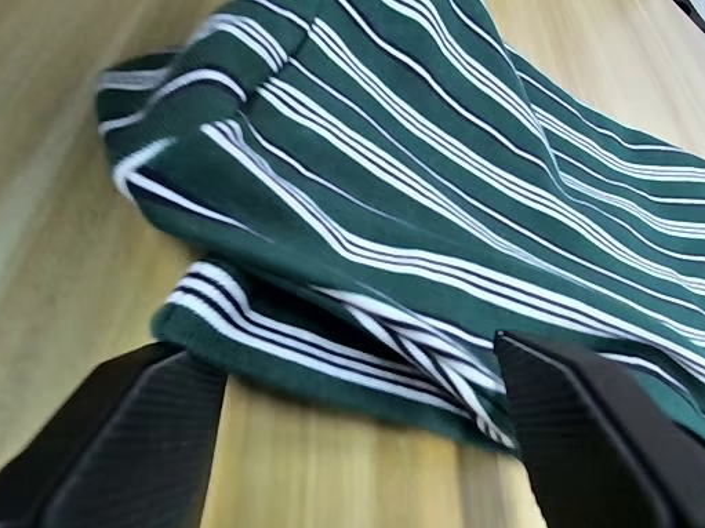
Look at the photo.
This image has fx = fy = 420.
**The spot at (609, 345) vs the point at (334, 331): is the first one nearer the camera? Return a boolean.**
False

**Would you say the spot at (464, 189) or the spot at (414, 247) is farther from the camera?**
The spot at (464, 189).

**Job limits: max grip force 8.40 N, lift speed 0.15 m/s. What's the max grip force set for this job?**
8.40 N

**Can you tell how far the spot at (247, 405) is from the camera?**
Its depth is about 9.4cm.

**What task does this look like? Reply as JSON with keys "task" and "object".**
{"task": "handling a cloth item, possibly to fold or straighten it", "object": "striped fabric"}

**Is the separation between the spot at (177, 230) and the camera under 7cm? Return a boolean.**
False

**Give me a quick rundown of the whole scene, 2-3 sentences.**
A crumpled dark green cloth with white and navy stripes lies on a light wood-grain surface. Two black gripper fingers come in from the bottom corners, close to the folded near edge of the cloth. A small dark item is just visible at the top right corner.

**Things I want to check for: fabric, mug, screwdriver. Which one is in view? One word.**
fabric

